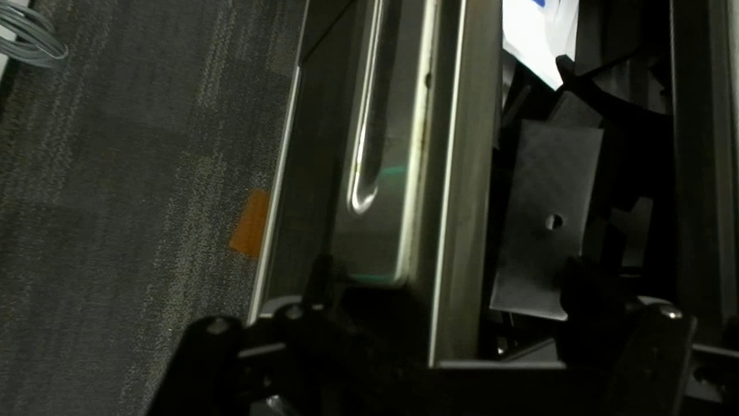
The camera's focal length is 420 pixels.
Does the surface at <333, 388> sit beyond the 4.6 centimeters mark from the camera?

yes

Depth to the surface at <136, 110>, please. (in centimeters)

78.0 centimeters

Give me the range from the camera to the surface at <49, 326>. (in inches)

27.1 inches

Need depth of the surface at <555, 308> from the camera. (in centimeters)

15.9 centimeters

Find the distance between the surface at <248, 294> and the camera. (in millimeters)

839 millimeters

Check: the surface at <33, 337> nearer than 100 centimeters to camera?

yes

